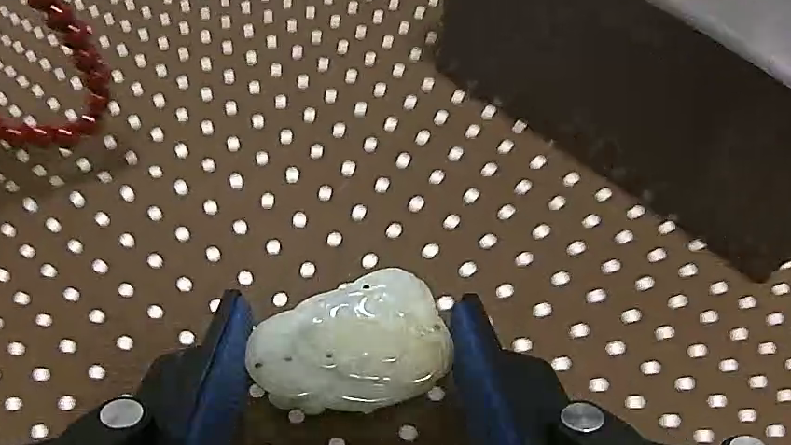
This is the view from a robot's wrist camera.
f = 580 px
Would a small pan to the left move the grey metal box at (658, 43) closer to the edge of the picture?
Yes.

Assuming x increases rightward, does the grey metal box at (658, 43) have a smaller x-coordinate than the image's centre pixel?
No.

